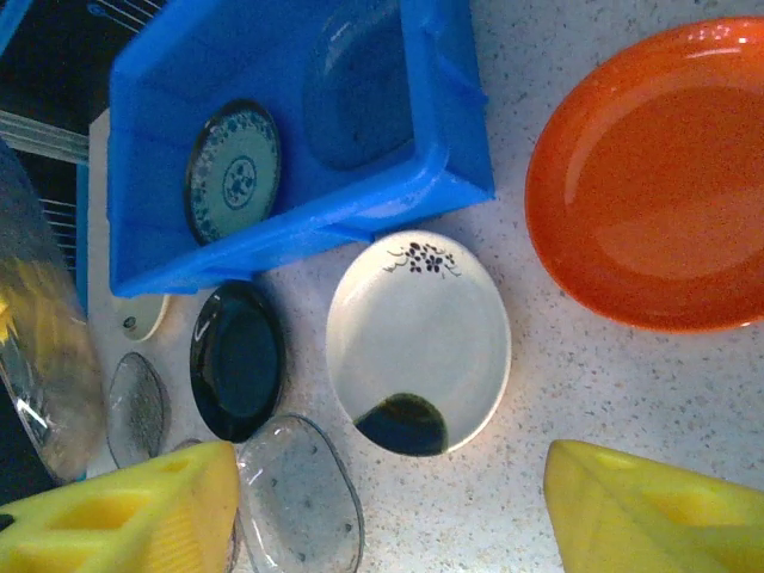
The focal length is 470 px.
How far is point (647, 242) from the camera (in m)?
0.242
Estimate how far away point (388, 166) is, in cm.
35.0
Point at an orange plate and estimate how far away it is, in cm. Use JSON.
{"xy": [651, 192], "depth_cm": 24.3}
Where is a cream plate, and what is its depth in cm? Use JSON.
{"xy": [418, 340], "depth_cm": 33.2}
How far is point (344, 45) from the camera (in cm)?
38.1
